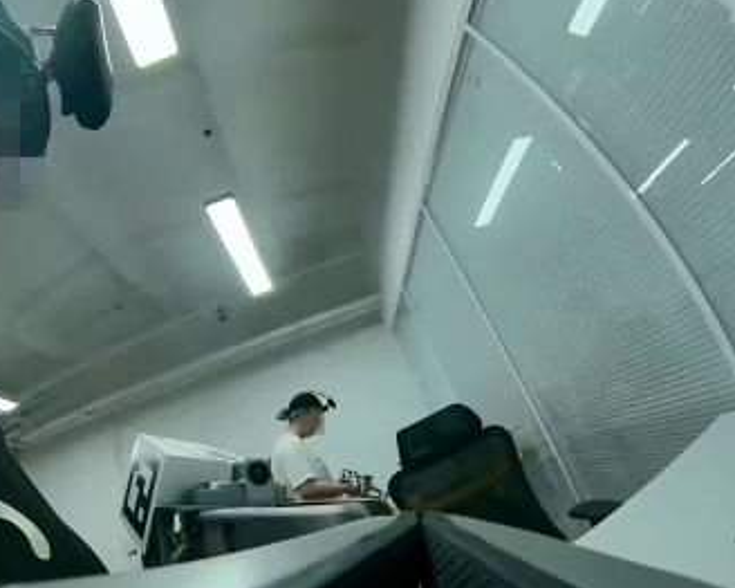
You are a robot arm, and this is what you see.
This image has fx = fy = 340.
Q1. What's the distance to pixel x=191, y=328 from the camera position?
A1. 366 centimetres

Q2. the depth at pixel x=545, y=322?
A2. 133 centimetres

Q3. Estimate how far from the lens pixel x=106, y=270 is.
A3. 313 centimetres

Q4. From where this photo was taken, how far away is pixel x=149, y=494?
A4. 17 centimetres

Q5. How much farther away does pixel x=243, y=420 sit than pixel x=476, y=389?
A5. 137 centimetres

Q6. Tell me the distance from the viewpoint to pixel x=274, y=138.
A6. 267 centimetres

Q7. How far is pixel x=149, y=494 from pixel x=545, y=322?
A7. 147 centimetres

